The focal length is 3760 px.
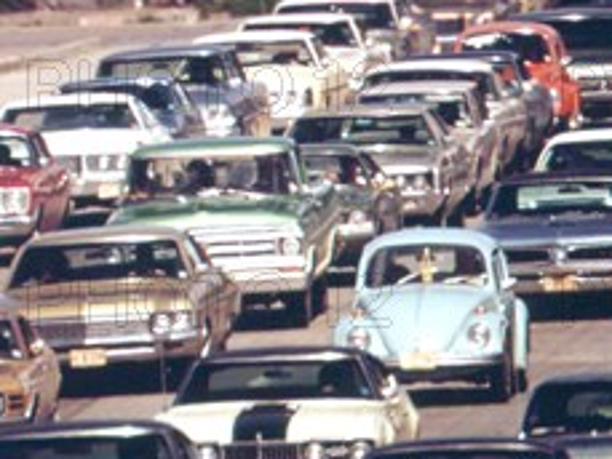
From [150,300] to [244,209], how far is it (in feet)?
10.0

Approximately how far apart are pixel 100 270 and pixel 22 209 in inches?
226

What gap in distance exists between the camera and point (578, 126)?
1770 inches

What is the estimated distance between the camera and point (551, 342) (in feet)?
108

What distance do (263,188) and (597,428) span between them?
9.71 meters

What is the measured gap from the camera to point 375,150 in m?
37.3

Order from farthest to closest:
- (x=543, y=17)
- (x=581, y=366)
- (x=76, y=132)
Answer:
1. (x=543, y=17)
2. (x=76, y=132)
3. (x=581, y=366)

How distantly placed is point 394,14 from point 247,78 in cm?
590

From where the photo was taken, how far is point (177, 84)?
41.0 meters

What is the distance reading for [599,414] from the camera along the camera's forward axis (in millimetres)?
25163

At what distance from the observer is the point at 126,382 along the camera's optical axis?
31.7 m

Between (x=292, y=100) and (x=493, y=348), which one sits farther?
(x=292, y=100)

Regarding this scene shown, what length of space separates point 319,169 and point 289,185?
1.41 metres

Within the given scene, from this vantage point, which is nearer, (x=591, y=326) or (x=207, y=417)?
(x=207, y=417)

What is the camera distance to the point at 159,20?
57969mm

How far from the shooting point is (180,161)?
3483 centimetres

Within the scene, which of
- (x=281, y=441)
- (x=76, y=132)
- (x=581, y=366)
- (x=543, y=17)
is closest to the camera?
(x=281, y=441)

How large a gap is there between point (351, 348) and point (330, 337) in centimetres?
532

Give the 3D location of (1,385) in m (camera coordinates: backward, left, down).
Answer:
(-28.08, 2.27, 1.17)

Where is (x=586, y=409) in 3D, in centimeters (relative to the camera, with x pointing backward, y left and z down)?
(-2522, -188, 121)

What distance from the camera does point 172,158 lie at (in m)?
34.9

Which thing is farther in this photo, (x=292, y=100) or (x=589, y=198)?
(x=292, y=100)

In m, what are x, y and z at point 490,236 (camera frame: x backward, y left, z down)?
(-32.61, -1.60, 0.06)
